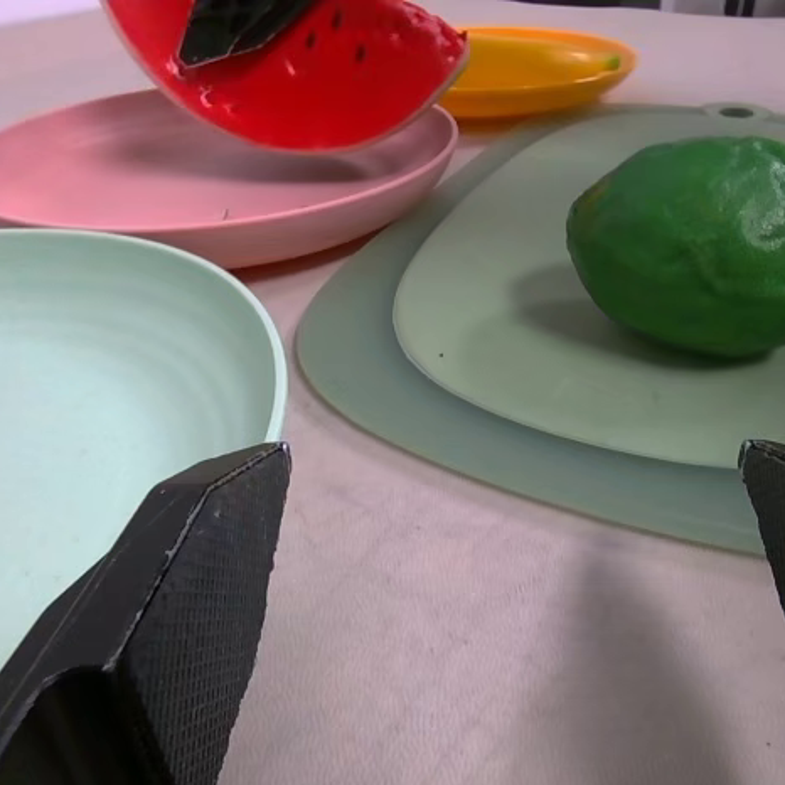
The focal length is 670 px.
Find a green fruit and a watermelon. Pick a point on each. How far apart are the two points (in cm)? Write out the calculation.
Green fruit: pixel (720, 245), depth ≈ 14.7 cm
Watermelon: pixel (290, 74), depth ≈ 26.6 cm
Gap in the image plane ≈ 15.9 cm
Depth gap = 26.6 - 14.7 = 11.9 cm
Total distance = sqrt(gap in the image plane^2 + depth gap^2) = sqrt(15.9^2 + 11.9^2) = 19.9 cm
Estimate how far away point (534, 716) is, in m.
0.107
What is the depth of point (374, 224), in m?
0.238
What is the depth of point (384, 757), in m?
0.102
